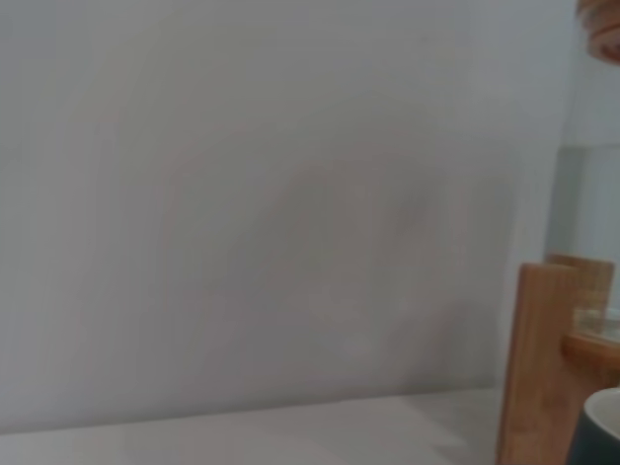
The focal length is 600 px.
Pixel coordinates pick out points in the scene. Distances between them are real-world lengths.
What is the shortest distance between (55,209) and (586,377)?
0.342 meters

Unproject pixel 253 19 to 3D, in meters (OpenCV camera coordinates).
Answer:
(-0.040, -0.149, 0.421)

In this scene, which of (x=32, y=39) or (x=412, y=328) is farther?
(x=412, y=328)

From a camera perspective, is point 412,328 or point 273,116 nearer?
point 273,116

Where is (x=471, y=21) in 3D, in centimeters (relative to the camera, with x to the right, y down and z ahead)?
(13.8, -18.1, 52.1)

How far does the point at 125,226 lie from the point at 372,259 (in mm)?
208

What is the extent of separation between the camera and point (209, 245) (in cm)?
43.5

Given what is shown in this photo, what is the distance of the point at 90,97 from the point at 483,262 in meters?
0.377

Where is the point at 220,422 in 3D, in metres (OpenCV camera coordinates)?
(-0.065, 0.138, 0.437)

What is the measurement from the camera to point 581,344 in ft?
1.160

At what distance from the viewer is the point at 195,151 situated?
1.369 feet

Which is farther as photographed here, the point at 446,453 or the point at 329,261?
the point at 329,261

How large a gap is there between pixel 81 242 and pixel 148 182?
0.058 meters

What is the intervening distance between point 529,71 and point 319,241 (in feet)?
0.866

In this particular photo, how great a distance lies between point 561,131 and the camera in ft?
1.966

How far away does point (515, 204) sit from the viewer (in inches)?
23.03

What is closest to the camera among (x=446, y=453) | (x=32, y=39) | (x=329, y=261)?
(x=32, y=39)

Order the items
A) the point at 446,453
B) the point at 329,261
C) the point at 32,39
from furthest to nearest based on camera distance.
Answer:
1. the point at 329,261
2. the point at 446,453
3. the point at 32,39

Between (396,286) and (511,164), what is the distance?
0.167 meters

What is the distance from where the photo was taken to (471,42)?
0.525 metres

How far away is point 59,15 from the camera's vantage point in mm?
360

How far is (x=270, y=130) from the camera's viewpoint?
44.3cm

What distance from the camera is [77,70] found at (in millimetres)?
371
